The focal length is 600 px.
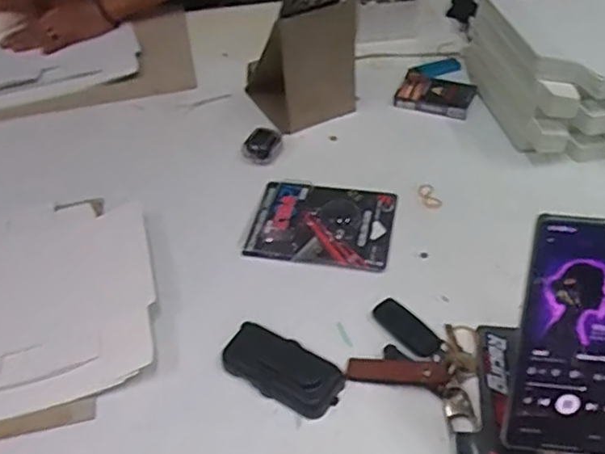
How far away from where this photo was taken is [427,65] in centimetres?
86.2

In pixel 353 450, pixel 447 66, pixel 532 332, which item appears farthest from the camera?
pixel 447 66

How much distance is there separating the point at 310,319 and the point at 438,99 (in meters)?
0.378

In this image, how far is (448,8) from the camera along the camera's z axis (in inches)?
38.09

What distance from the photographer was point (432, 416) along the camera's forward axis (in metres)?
0.489

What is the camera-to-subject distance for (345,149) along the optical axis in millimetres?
768

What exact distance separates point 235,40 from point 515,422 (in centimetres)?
72.4

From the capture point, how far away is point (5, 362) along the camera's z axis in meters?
0.554

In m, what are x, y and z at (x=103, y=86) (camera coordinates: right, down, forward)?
(-0.289, -0.204, 0.880)

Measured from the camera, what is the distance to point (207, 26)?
962 millimetres

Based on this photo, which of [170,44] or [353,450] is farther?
[170,44]

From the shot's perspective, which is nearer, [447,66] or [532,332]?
[532,332]

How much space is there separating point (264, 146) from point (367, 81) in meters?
0.192

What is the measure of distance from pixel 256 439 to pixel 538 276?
0.259m

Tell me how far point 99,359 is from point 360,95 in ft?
1.558

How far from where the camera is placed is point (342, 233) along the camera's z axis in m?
0.637

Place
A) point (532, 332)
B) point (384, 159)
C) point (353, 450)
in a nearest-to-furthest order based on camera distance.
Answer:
point (532, 332) → point (353, 450) → point (384, 159)

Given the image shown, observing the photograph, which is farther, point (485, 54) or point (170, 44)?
point (170, 44)

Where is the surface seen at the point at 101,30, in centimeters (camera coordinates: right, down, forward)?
(-32.3, -31.7, 97.3)

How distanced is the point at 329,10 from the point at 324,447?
18.35 inches

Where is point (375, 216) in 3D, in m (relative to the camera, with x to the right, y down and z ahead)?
(0.080, -0.012, 0.659)

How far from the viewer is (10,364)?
55.4 cm

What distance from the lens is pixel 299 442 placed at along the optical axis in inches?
19.00
